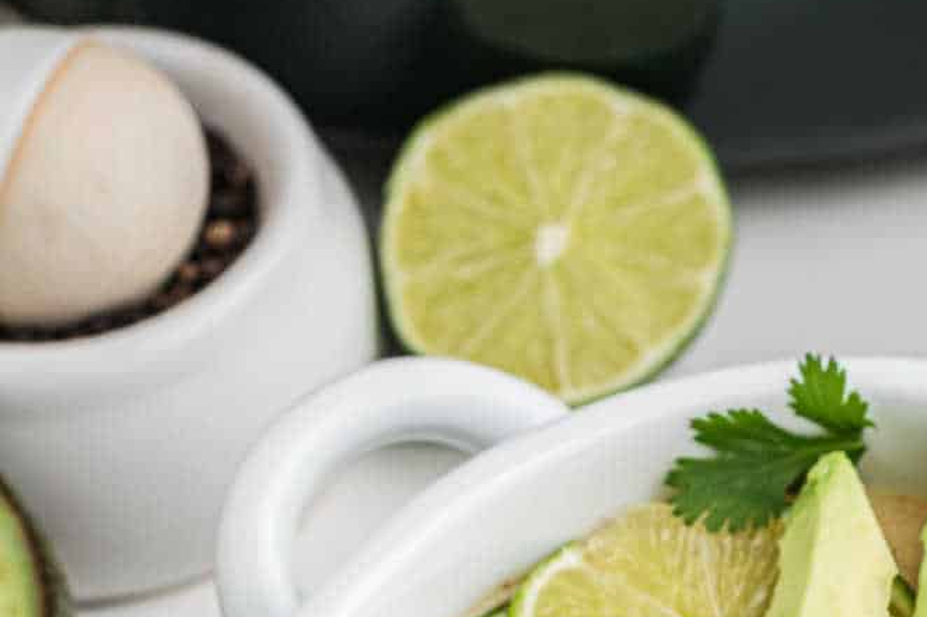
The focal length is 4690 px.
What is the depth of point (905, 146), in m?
0.66
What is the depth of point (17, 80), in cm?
58.4
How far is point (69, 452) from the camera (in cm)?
59.5
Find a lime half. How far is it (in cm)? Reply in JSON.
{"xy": [555, 234], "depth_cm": 62.4}
